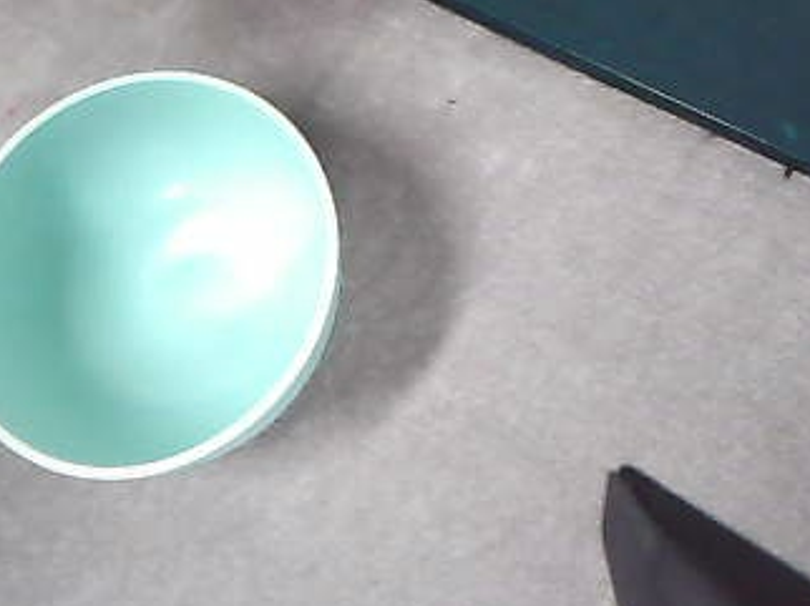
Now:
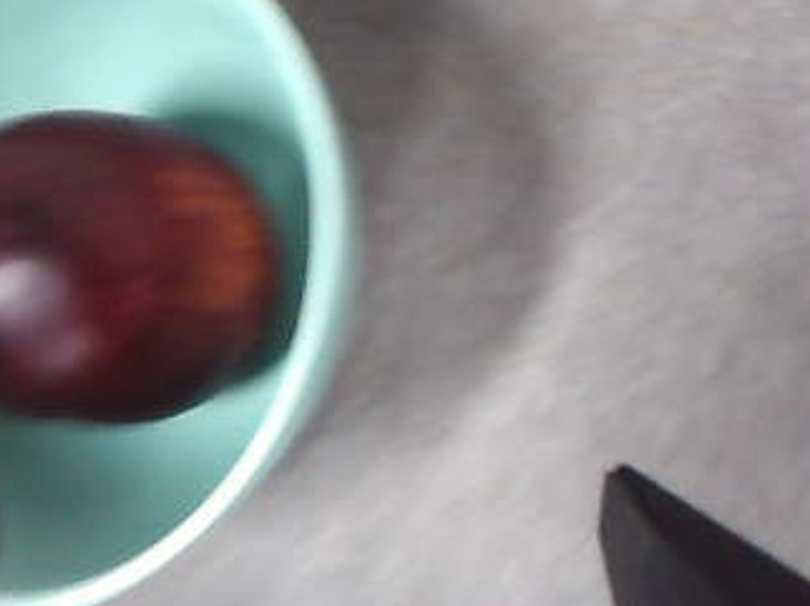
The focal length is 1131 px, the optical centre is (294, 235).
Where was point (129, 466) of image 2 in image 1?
[181, 425]
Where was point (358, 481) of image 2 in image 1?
[323, 448]
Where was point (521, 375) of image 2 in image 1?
[429, 384]
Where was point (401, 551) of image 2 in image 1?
[348, 492]
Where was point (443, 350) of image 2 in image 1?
[382, 368]
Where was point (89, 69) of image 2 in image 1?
[169, 182]
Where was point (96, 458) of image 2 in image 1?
[159, 421]
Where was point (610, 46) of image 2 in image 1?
[489, 193]
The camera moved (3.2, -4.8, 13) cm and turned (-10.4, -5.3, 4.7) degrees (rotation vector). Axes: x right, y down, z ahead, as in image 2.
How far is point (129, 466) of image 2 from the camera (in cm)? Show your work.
Match in image 1: (181, 425)
Lens distortion: small
Without the rotation = (181, 425) rotated by (10.4, 5.3, -4.7) degrees = (294, 222)
Disparity in y = 222 - 466 = -244 px
Pixels from centre = 222 - 235 = -13 px
Depth = (focal length * move down - pixels from centre * move ahead) / disparity = (1131 * (-4.8) - (-13) * 13) / (-244) = (-5428.8 - (-169)) / (-244) = -5259.8 / (-244) = 21.6 cm
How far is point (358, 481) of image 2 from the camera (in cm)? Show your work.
Match in image 1: (323, 448)
Lens distortion: small
Without the rotation = (323, 448) rotated by (10.4, 5.3, -4.7) degrees = (436, 234)
Disparity in y = 234 - 481 = -247 px
Pixels from centre = 234 - 235 = -1 px
Depth = (focal length * move down - pixels from centre * move ahead) / disparity = (1131 * (-4.8) - (-1) * 13) / (-247) = (-5428.8 - (-13)) / (-247) = -5415.8 / (-247) = 21.9 cm
